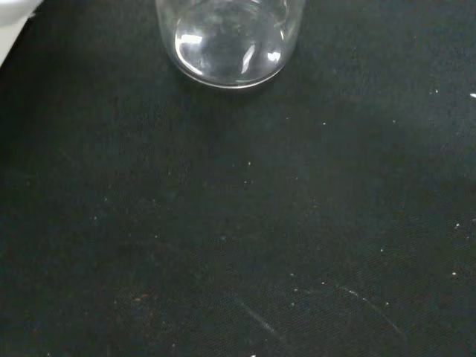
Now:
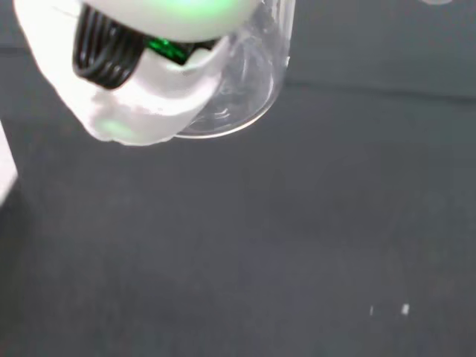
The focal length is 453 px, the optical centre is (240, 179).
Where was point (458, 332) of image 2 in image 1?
out of view
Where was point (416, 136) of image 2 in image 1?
out of view
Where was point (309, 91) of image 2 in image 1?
out of view
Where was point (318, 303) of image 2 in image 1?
[381, 88]
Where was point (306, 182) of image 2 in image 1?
out of view
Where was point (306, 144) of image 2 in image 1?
out of view
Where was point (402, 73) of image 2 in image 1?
out of view
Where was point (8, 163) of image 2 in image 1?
out of view
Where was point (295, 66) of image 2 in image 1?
out of view
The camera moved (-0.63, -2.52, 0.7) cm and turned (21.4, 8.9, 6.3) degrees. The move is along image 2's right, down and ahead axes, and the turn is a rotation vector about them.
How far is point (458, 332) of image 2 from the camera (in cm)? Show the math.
In image 1: out of view, so can't triangulate
Depth by eye: about 22.1 cm
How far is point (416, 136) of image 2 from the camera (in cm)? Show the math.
In image 1: out of view, so can't triangulate
Depth by eye: about 33.1 cm
